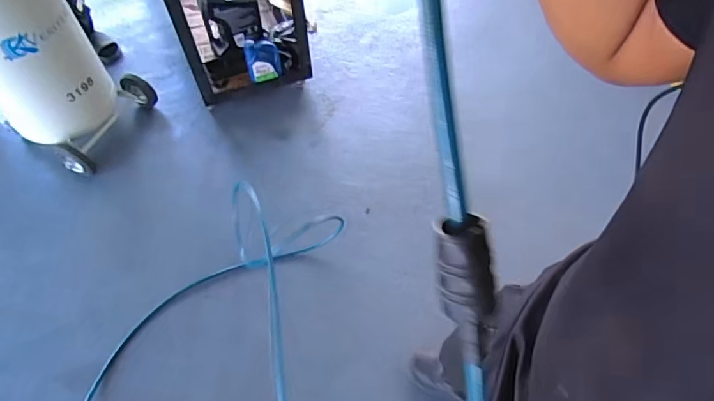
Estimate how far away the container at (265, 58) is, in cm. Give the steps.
Edge pixels: (262, 38), (262, 82)
Actual span ≈ 17.4 cm
Span in the image = 82 − 38 = 44 px
Focal length ≈ 470 px
Depth = focal length × actual span ÷ span in the image = 470 × 17.4 ÷ 44 = 185.9 cm
